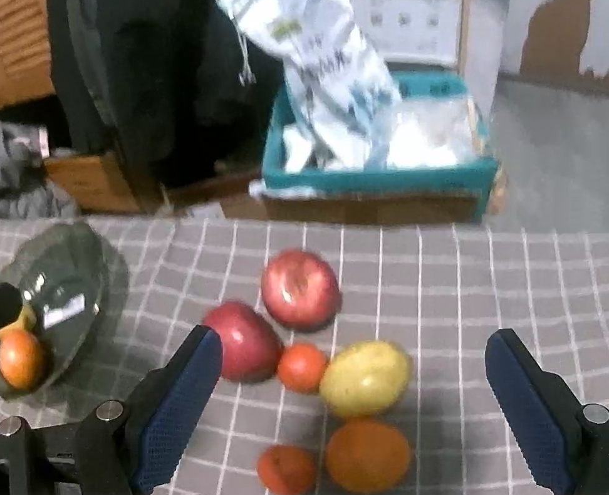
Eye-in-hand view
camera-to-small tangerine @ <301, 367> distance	30.9 centimetres
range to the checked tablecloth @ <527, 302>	34.7 centimetres
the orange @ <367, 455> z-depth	24.3 centimetres
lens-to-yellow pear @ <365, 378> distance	27.8 centimetres
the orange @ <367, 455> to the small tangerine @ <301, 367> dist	9.3 centimetres
